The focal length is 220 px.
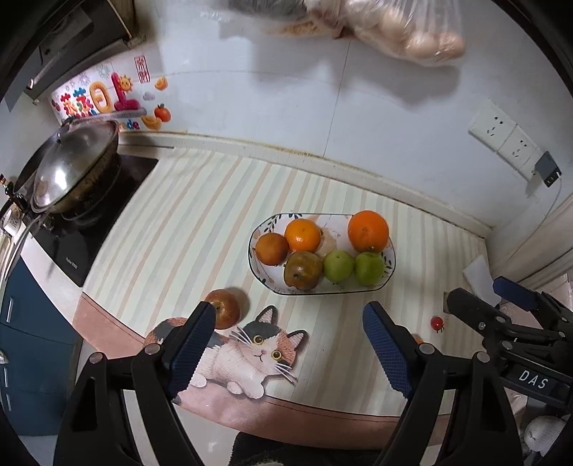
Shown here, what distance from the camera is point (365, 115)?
0.353m

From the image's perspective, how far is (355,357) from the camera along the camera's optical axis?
1.085 feet

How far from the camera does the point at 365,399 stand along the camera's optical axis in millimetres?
294

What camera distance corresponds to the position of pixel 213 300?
11.92 inches

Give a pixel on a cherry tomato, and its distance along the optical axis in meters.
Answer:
[436, 322], 0.346 meters

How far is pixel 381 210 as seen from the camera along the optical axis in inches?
18.92

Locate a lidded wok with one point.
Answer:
(72,165)

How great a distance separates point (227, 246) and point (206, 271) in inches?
2.47

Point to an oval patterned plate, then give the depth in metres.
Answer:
(388, 272), 0.382 metres

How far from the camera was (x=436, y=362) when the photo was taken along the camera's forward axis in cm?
5.9

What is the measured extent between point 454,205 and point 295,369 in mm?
539

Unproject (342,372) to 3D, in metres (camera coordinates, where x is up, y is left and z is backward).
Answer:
(-0.218, -0.093, -0.318)

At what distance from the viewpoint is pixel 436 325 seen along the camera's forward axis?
344 millimetres

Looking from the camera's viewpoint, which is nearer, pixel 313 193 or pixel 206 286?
pixel 206 286

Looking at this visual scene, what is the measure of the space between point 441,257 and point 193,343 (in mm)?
541

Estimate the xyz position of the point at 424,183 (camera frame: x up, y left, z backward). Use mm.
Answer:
(143, -324, -438)

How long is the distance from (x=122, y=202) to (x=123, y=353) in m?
0.365

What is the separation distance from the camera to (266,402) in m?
0.288

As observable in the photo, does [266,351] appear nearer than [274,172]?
Yes

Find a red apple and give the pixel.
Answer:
(225,308)

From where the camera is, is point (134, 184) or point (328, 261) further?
point (134, 184)
